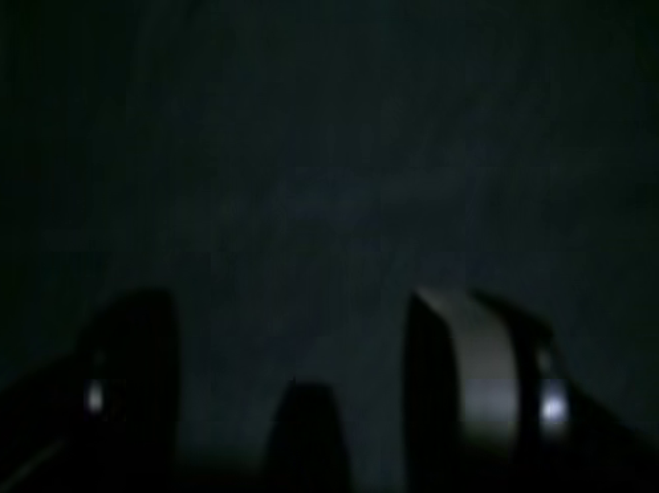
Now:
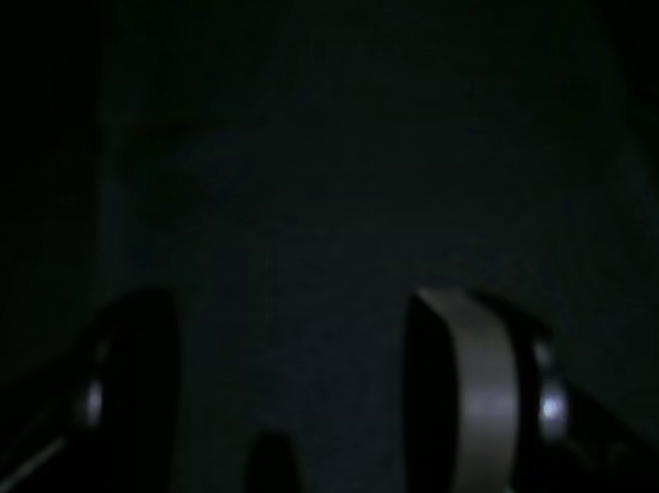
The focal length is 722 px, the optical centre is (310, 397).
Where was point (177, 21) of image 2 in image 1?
out of view
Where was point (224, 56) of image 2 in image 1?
out of view
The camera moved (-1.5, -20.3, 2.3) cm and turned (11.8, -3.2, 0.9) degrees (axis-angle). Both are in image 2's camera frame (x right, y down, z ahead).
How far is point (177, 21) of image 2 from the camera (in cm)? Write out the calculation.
Match in image 1: out of view, so can't triangulate
Estimated depth ≈ 37.8 cm
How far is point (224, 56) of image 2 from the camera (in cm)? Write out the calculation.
Match in image 1: out of view, so can't triangulate
Estimated depth ≈ 36.3 cm
